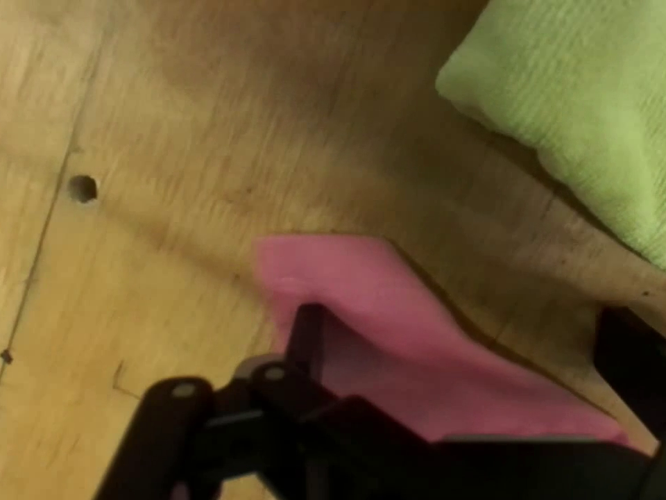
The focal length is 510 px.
Between the pale yellow cloth located at x=647, y=152 and the pink cloth located at x=347, y=274, what's closest to the camera?

pale yellow cloth

Which one is farther, camera-wise: the spot at x=127, y=25 or the spot at x=549, y=88?

spot at x=127, y=25

how far apart the pink cloth located at x=347, y=274 and the pale yellow cloth located at x=647, y=152
Answer in cm.

8.8

Calculate the distance from the spot at x=323, y=151 to the spot at x=60, y=173. Answer in cm.

8.6

Tell me if the spot at x=60, y=173 is nearer to the camera than 9.9 cm.

no

Estimate the distance from the camera to the spot at x=665, y=68. Answer in cm.

11.8

Which is closer to where the photo was taken from, the spot at x=40, y=394 or the spot at x=323, y=151?

spot at x=323, y=151

